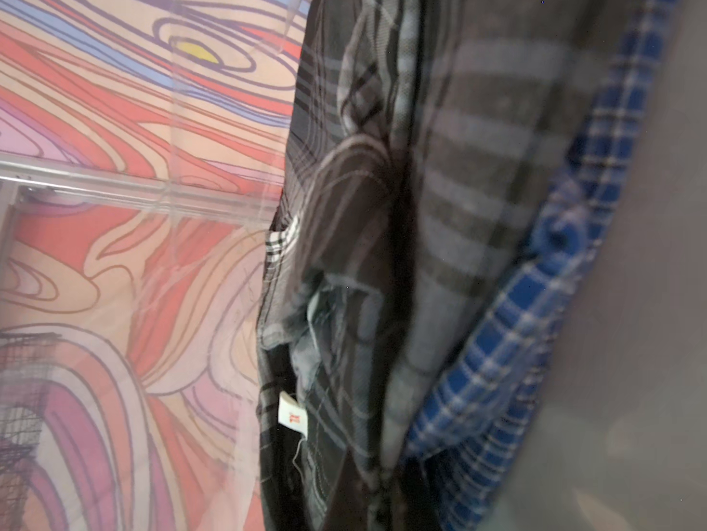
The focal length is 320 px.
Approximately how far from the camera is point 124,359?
1.548ft

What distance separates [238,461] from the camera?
1.593 ft

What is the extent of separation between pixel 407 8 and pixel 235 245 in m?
0.517

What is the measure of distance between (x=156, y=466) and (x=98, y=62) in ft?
1.461

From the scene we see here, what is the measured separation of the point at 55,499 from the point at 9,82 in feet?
1.422

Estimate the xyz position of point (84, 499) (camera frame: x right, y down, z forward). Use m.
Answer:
(-0.325, 0.266, 0.431)

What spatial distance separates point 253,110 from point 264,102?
0.020m

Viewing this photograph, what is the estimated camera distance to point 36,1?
25.7 cm

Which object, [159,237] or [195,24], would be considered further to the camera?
[159,237]

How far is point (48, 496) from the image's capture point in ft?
1.378

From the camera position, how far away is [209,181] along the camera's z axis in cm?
50.1

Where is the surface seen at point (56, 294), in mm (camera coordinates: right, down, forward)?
(-387, 35, 462)

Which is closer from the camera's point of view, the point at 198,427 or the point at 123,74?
the point at 123,74

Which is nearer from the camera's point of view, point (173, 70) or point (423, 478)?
point (423, 478)

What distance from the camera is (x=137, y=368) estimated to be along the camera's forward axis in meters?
0.475

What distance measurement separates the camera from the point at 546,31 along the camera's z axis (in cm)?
4.6

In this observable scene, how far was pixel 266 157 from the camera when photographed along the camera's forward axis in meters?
0.426
